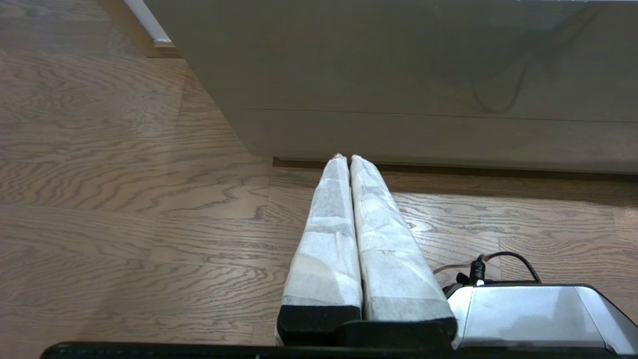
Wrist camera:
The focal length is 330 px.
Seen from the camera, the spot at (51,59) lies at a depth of 1092 millimeters.
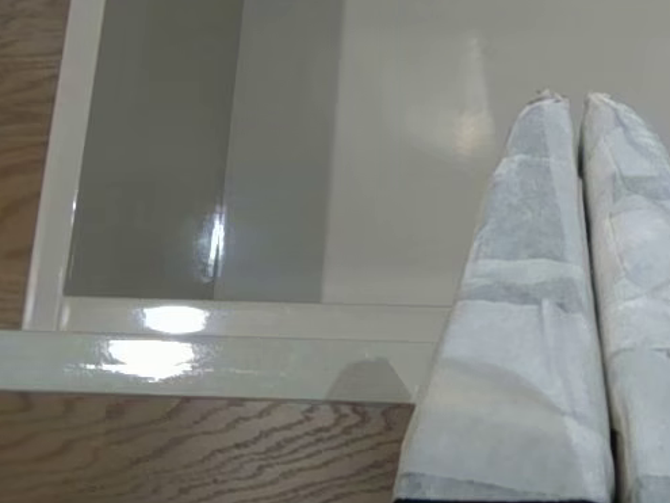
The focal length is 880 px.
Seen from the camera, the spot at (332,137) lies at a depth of 528 millimeters.
